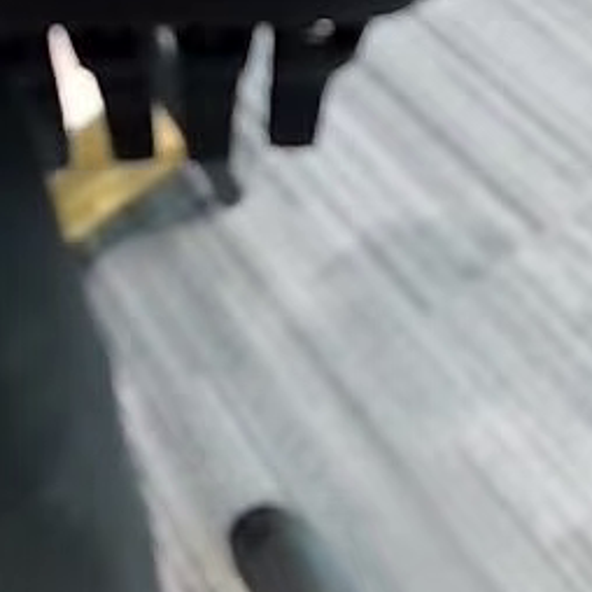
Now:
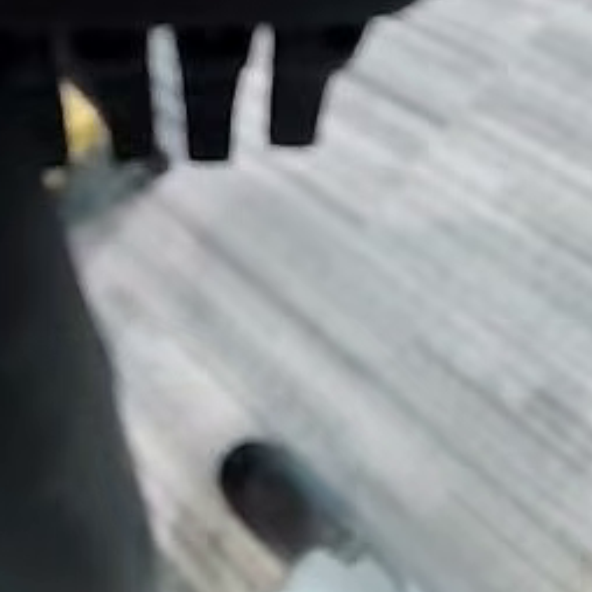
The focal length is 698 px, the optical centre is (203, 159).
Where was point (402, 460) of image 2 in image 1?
[420, 564]
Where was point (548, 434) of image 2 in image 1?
[575, 577]
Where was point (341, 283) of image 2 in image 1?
[392, 367]
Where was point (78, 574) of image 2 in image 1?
on the gripper
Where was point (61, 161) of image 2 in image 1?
on the gripper
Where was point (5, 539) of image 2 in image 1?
on the gripper
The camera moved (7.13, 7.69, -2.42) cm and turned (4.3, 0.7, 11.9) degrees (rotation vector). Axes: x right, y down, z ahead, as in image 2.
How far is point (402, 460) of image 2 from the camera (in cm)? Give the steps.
In image 1: (420, 564)
Lens distortion: small
Corrected for the turn = (420, 564) rotated by (-4.3, -0.7, -11.9) degrees = (508, 579)
Disparity in y = 579 − 460 = 119 px
Pixels from centre = 579 − 159 = 420 px
Depth = (focal length × move down − pixels from centre × move ahead) / disparity = (698 × 7.69 − 420 × (-2.42)) / 119 = (5367.62 − (-1016.4)) / 119 = 6384.02 / 119 = 53.6 cm
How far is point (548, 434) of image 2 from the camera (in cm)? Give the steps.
In image 1: (575, 577)
Lens distortion: small
Corrected for the turn = (575, 577) rotated by (-4.3, -0.7, -11.9) degrees = (667, 558)
Disparity in y = 558 − 434 = 124 px
Pixels from centre = 558 − 159 = 399 px
Depth = (focal length × move down − pixels from centre × move ahead) / disparity = (698 × 7.69 − 399 × (-2.42)) / 124 = (5367.62 − (-965.58)) / 124 = 6333.2 / 124 = 51.1 cm
